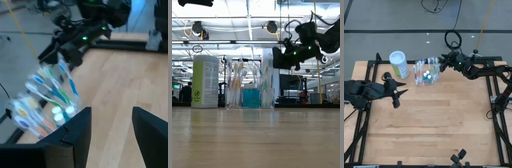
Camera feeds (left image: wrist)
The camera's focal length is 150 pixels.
**Question:** The gripper must shift which way to line up with the station seen at (x=47, y=100), left or right?
**Answer:** It's left for the station seen at (x=47, y=100).

**Question:** How far should I advance the hand so its fingertips are level with the station seen at (x=47, y=100), in cm?
**Answer:** 26.1 cm.

